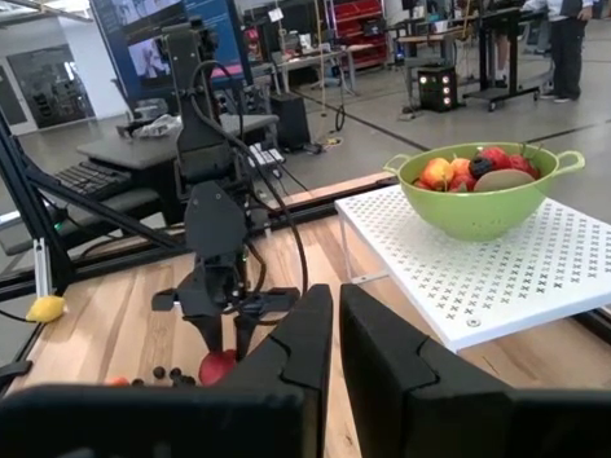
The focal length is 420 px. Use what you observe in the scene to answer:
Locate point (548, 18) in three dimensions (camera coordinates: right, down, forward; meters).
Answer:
(2.191, -1.900, 3.824)

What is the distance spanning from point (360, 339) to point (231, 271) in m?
0.380

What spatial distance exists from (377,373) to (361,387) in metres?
0.013

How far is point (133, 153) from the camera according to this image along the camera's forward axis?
118.4 cm

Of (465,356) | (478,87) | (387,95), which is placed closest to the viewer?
(465,356)

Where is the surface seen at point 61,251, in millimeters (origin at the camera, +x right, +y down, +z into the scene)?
(-477, 44, 812)

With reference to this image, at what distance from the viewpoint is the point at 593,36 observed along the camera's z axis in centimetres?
546.4

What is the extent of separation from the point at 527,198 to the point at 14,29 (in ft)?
17.142

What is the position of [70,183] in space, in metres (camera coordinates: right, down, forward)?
(-0.680, -0.133, 1.201)

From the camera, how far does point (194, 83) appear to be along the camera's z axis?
1.664ft

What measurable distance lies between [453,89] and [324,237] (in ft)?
13.143

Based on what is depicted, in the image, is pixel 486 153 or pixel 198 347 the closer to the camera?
pixel 486 153

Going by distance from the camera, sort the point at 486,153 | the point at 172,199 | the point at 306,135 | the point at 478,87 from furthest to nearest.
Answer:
the point at 478,87
the point at 306,135
the point at 172,199
the point at 486,153

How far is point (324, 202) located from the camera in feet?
3.086

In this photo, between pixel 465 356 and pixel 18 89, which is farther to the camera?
pixel 18 89

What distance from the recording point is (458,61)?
15.373 ft

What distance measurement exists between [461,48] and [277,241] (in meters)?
4.656

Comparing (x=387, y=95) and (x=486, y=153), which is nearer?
(x=486, y=153)

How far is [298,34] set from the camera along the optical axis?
4615mm

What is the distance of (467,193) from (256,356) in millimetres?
345

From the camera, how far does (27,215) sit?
2.506 feet

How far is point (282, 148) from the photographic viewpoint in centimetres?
407.9

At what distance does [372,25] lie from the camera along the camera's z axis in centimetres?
503.6
